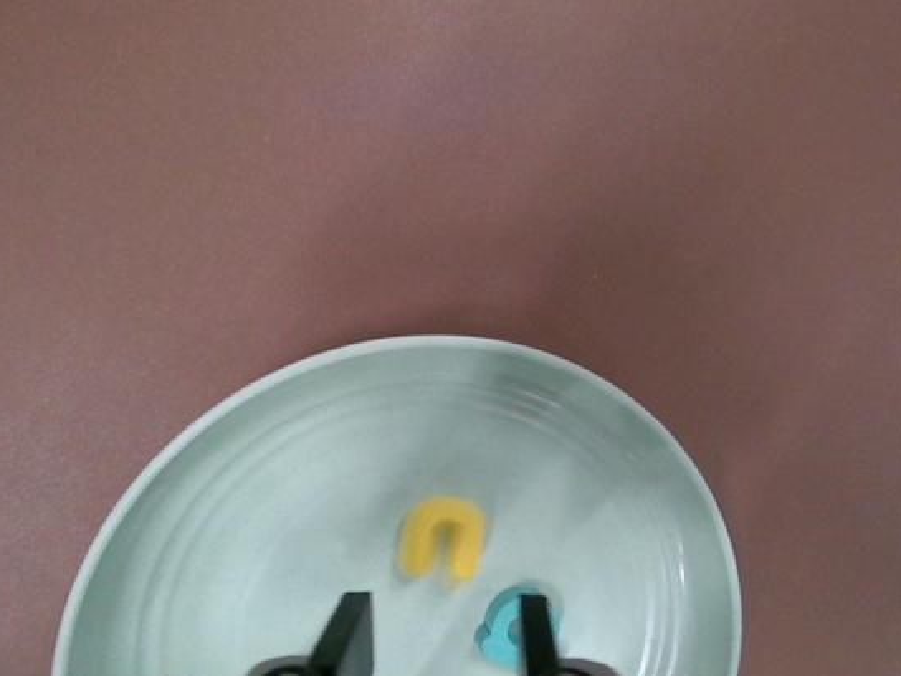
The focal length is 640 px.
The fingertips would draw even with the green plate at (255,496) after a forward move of 2.7 cm.
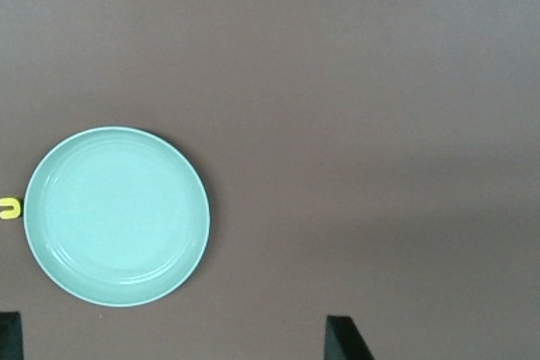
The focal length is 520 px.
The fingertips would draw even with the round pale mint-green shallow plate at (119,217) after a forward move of 39.8 cm.
